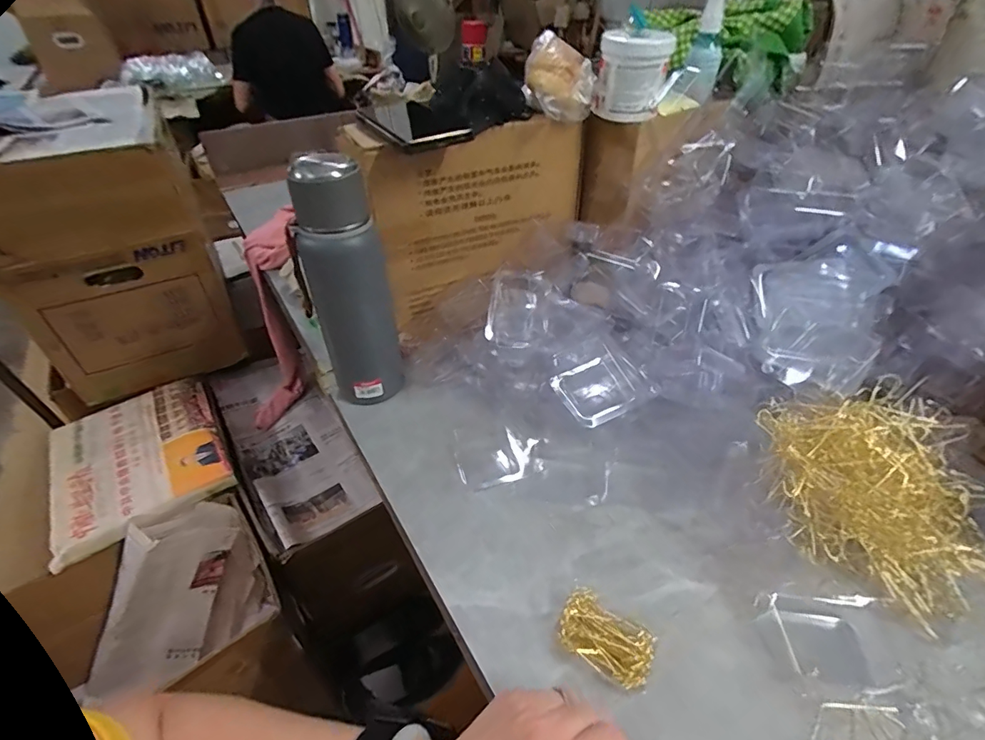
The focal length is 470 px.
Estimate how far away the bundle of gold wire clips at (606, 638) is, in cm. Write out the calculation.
Endpoints: (562, 609), (650, 671)
Actual span ≈ 8.3 cm
Apparent span = √((650 − 562)² + (671 − 609)²) = 108 px
Distance = focal length × actual span ÷ apparent span = 470 × 8.3 ÷ 108 = 36.1 cm
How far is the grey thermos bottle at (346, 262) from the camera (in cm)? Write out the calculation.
Endpoints: (312, 151), (375, 404)
Actual span ≈ 29.0 cm
Apparent span = √((375 − 312)² + (404 − 151)²) = 261 px
Distance = focal length × actual span ÷ apparent span = 470 × 29.0 ÷ 261 = 52.2 cm
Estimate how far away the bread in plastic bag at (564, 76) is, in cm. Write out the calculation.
Endpoints: (552, 31), (552, 119)
Actual span ≈ 10.0 cm
Apparent span = 119 − 31 = 88 px
Distance = focal length × actual span ÷ apparent span = 470 × 10.0 ÷ 88 = 53.4 cm
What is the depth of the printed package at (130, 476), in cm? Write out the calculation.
Endpoints: (48, 520), (223, 443)
Actual span ≈ 35.9 cm
Apparent span = √((223 − 48)² + (520 − 443)²) = 191 px
Distance = focal length × actual span ÷ apparent span = 470 × 35.9 ÷ 191 = 88.3 cm
